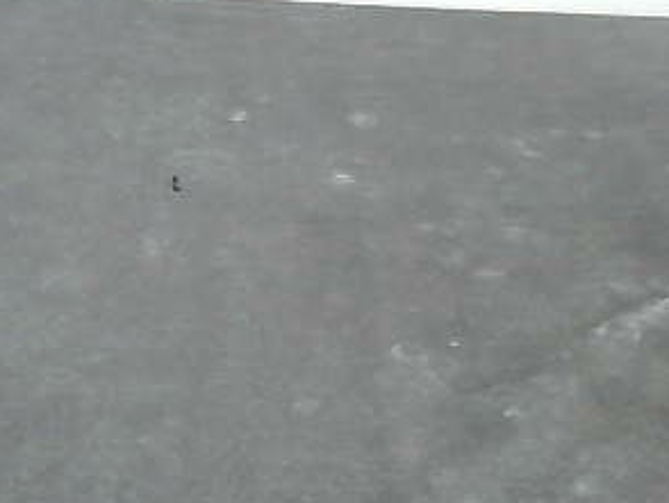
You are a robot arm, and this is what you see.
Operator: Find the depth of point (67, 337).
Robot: 36cm
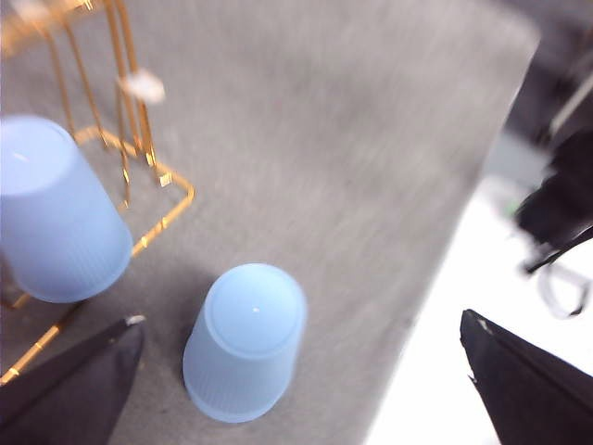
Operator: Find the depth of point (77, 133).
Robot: 43cm
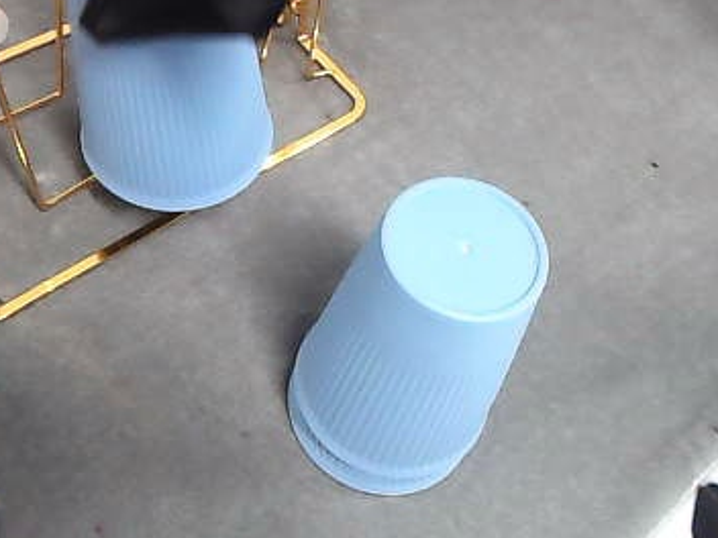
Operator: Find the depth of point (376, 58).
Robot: 52cm
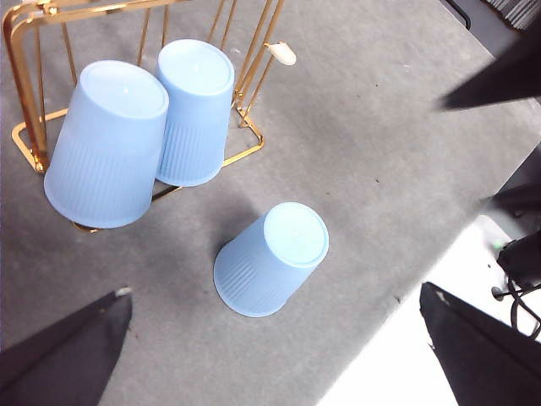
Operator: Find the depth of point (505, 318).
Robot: 49cm
